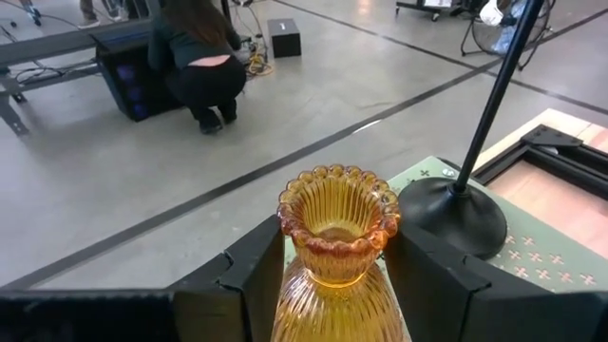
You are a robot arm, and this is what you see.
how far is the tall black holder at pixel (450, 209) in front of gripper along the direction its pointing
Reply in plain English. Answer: Only counting the approach direction, the tall black holder at pixel (450, 209) is forward of the fingertip plane by 2.8 inches.
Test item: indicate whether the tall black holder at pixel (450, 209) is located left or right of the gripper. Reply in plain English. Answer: Horizontally, the tall black holder at pixel (450, 209) is offset from the gripper to the right.
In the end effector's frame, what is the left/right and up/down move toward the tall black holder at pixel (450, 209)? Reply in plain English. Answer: The in-plane displacement from the gripper axis to the tall black holder at pixel (450, 209) amounts to 3.0 inches right and 1.1 inches down.
